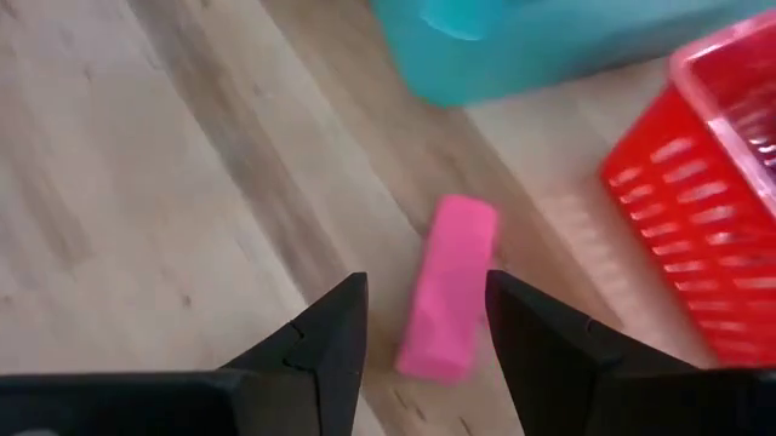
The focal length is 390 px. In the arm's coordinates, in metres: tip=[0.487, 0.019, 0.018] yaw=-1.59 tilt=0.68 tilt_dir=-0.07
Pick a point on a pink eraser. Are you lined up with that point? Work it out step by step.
Pink eraser: pixel (449, 288)
Spot straight below the gripper: (428, 291)
Error right in the image ~ 0.007 m
Error up in the image ~ 0.001 m
Image right, in the arm's axes = (cos(yaw), sin(yaw)) = (cos(-1.59), sin(-1.59)) = (-0.019, -1.000)
Image up, in the arm's axes = (-sin(yaw), cos(yaw)) = (1.000, -0.019)
Move = error right * image right + error up * image up = 0.007 * (-0.019, -1.000) + 0.001 * (1.000, -0.019) = (0.001, -0.007) m
New position = tip + move = (0.487, 0.019) + (0.001, -0.007) = (0.488, 0.012) m
Distance to move = sqrt(0.001**2 + (-0.007)**2) = 0.007 m
Lined up (within 0.02 m)? 0.007 < 0.02, so yes
